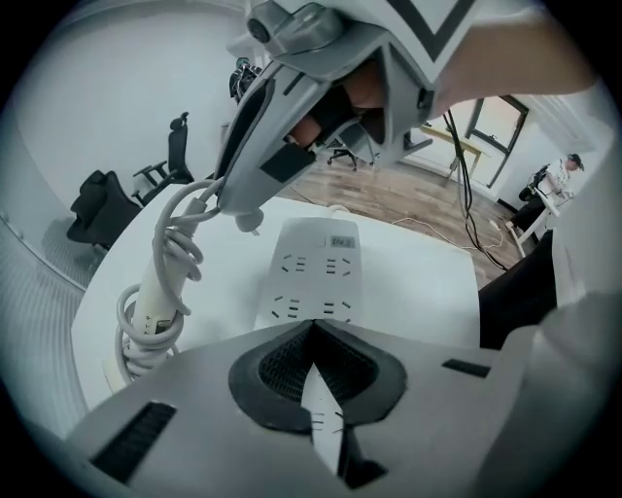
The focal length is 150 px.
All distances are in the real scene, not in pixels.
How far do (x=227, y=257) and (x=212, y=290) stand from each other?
0.05 metres

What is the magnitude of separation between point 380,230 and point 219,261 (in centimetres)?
24.4

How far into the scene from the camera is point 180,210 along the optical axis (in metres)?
0.27

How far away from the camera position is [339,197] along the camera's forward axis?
148.6cm

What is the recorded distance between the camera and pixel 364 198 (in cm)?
145.8

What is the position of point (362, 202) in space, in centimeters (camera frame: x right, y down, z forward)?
(52.0, -46.5, 142.2)

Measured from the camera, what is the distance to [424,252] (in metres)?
0.19

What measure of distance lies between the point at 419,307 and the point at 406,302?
1.9cm

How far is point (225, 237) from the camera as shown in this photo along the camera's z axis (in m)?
0.21

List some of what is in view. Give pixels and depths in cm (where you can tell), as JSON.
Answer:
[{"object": "white worktop", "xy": [428, 293], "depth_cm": 15.9}, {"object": "white rectangular power strip", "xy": [316, 277]}]

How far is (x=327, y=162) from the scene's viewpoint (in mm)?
1985

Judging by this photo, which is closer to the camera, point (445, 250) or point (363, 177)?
point (445, 250)

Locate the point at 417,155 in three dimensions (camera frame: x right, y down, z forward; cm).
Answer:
(177.6, -155.9, 188.9)

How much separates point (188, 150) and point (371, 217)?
2483mm

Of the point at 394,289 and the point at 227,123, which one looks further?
the point at 227,123

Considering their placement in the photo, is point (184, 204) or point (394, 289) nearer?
point (394, 289)

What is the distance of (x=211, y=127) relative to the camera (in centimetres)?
154.2

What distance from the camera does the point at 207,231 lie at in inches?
8.62
